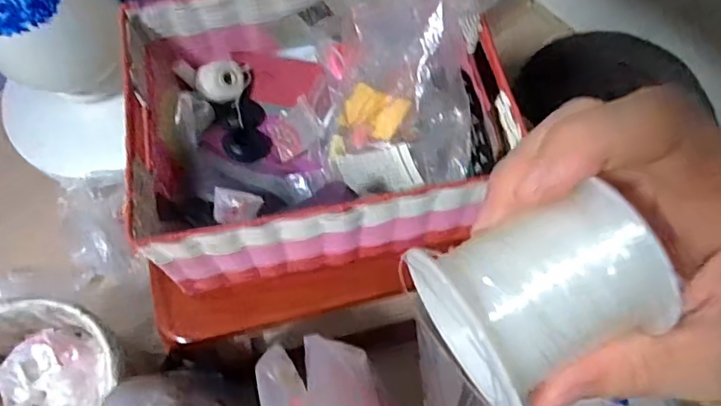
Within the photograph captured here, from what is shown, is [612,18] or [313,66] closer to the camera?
[313,66]

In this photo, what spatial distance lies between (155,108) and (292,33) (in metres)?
0.169

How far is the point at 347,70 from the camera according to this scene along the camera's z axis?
57.0cm

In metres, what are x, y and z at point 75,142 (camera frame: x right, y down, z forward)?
(-0.550, -0.117, 1.068)

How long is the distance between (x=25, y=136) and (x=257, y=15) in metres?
0.740

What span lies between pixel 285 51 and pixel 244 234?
9.90 inches

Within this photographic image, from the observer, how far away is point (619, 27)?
1247mm

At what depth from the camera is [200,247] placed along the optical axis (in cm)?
47.5

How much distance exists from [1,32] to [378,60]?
0.639 m

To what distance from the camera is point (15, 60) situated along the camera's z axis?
3.052 feet

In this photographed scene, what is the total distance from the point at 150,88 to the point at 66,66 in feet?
1.821

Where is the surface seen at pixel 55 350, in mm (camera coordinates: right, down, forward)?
(-456, 220, 824)

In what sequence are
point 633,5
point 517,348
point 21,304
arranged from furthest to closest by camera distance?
point 633,5 → point 21,304 → point 517,348

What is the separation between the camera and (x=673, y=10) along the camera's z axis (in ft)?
3.705

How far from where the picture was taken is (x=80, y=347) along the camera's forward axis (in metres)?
0.841

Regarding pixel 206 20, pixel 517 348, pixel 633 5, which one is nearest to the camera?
pixel 517 348

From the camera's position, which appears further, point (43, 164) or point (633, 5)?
point (633, 5)

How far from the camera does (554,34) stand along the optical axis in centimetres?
136.4

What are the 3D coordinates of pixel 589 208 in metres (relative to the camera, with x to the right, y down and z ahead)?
(0.052, 0.001, 0.125)

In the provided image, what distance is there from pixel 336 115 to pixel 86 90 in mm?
705

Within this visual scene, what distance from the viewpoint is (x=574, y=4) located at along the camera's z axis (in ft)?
4.239

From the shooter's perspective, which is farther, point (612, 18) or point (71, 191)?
point (612, 18)

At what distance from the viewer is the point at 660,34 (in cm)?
119.0
